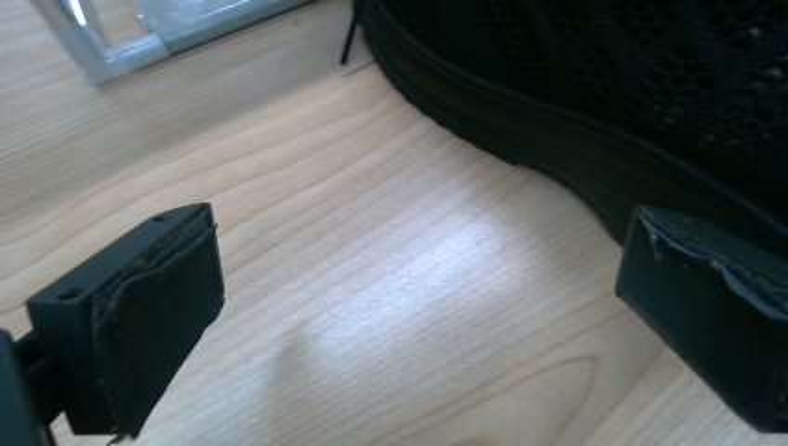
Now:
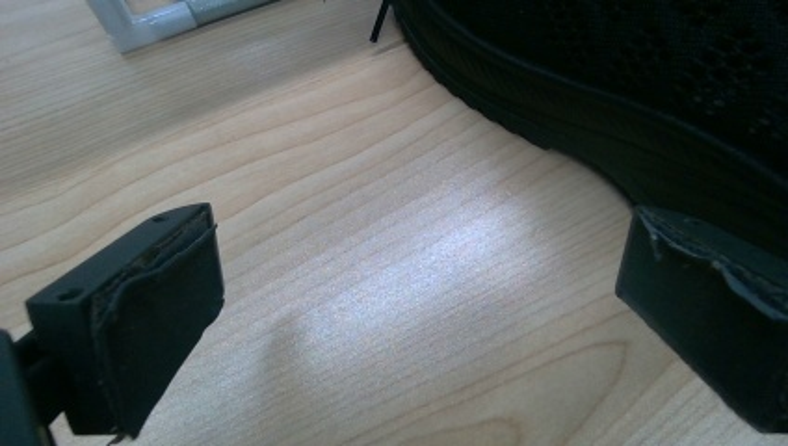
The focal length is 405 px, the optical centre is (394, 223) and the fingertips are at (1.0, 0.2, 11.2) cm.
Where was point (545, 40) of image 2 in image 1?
[504, 60]
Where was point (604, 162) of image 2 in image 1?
[571, 177]
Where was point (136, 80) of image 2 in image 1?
[111, 113]
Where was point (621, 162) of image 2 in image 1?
[586, 177]
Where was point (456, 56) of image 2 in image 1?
[422, 77]
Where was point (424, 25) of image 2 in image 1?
[391, 46]
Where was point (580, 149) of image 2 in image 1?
[548, 164]
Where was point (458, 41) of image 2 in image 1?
[423, 63]
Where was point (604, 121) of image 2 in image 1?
[566, 138]
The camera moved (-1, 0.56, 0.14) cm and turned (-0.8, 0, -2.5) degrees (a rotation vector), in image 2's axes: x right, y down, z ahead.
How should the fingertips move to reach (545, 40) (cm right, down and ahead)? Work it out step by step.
Same point in image 1: (504, 60)
Lens distortion: small
Corrected for the turn = (504, 60) rotated by (0.8, 0, 2.5) degrees = (512, 58)
Shift in x = 512 - 545 = -33 px
Pixels from centre = 512 - 394 = 118 px
Depth = (focal length × move right - pixels from centre × move ahead) / shift = (405 × (-1) - 118 × 0.14) / (-33) = (-405 - 16.52) / (-33) = -421.52 / (-33) = 12.8 cm
Right of the camera = (x - centre x) × depth / focal length = (545 - 394) × 12.8 / 405 = 4.8 cm
Down from the camera = (y - centre y) × depth / focal length = (40 - 223) × 12.8 / 405 = -5.8 cm
Offset = (right, down, depth) - fingertips = (4.8, -5.8, 12.8) - (1.0, 0.2, 11.2) = (3.8, -6.0, 1.6) cm
If I closed now, would that point be between the fingertips? no
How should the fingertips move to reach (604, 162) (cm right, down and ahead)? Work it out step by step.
Same point in image 1: (571, 177)
Lens distortion: small
Corrected for the turn = (571, 177) rotated by (0.8, 0, 2.5) degrees = (573, 179)
Shift in x = 573 - 604 = -31 px
Pixels from centre = 573 - 394 = 179 px
Depth = (focal length × move right - pixels from centre × move ahead) / shift = (405 × (-1) - 179 × 0.14) / (-31) = (-405 - 25.06) / (-31) = -430.06 / (-31) = 13.9 cm
Right of the camera = (x - centre x) × depth / focal length = (604 - 394) × 13.9 / 405 = 7.2 cm
Down from the camera = (y - centre y) × depth / focal length = (162 - 223) × 13.9 / 405 = -2.1 cm
Offset = (right, down, depth) - fingertips = (7.2, -2.1, 13.9) - (1.0, 0.2, 11.2) = (6.2, -2.3, 2.7) cm
If I closed now, would that point be between the fingertips? no
